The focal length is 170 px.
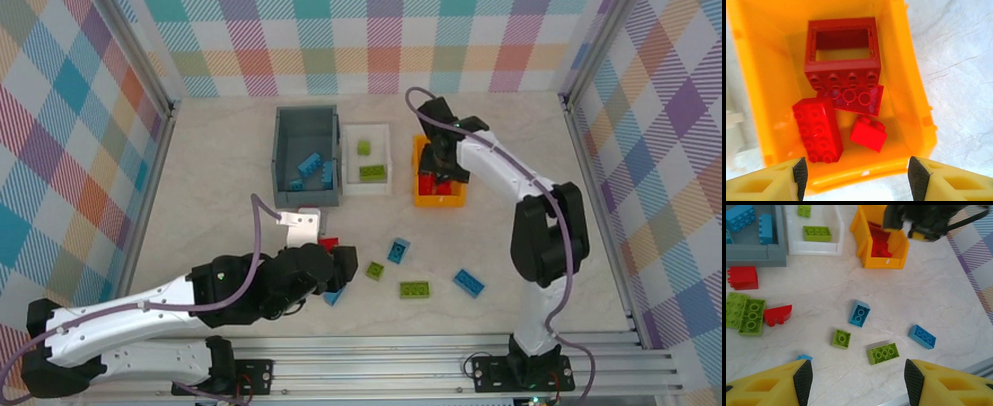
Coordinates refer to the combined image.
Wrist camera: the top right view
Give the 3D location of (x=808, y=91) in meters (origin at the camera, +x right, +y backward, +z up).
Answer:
(-0.056, -0.191, 0.010)

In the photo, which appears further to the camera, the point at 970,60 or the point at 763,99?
the point at 970,60

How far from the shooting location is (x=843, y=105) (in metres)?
0.170

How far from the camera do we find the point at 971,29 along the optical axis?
197 millimetres

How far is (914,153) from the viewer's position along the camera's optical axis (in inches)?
5.89

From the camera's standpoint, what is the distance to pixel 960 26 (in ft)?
0.644

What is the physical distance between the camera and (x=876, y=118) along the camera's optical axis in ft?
0.635

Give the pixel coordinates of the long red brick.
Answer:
[818,130]

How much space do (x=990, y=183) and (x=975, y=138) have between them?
0.162m

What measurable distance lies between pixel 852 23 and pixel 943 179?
0.464ft

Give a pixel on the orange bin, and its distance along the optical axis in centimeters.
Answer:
[909, 83], 12.0 centimeters

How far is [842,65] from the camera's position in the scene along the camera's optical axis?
141 mm

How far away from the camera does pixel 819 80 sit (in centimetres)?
14.3

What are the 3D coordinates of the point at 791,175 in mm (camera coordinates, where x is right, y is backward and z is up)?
(-29, -72, -32)

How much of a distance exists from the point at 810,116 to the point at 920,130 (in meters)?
0.092

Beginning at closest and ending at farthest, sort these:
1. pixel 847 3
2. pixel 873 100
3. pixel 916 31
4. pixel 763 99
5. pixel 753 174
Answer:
1. pixel 753 174
2. pixel 763 99
3. pixel 847 3
4. pixel 873 100
5. pixel 916 31

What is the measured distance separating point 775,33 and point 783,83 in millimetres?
49

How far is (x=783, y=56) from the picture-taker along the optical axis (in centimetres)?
17.0

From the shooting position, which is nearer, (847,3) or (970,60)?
(847,3)
